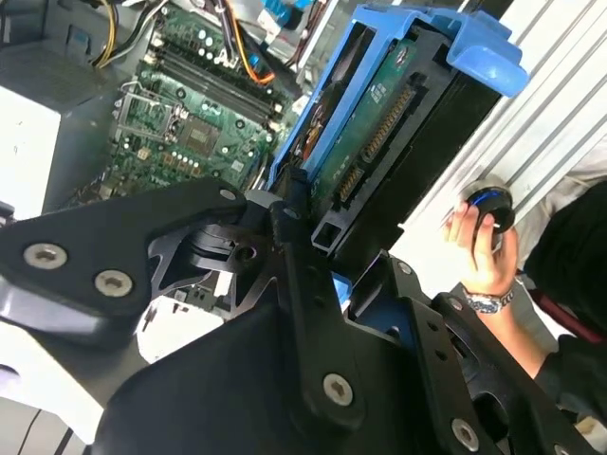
sensor-to-point at column 496, row 287 distance:
53.9 centimetres.
camera range to the point at column 18, row 232:
6.6 centimetres.
depth of the point at column 496, row 173:
50.3 centimetres.
measured depth of the point at column 475, row 63:
9.3 centimetres.
the point at column 377, row 162 camera depth:
11.4 centimetres.
the point at column 433, row 411 observed depth:
6.9 centimetres.
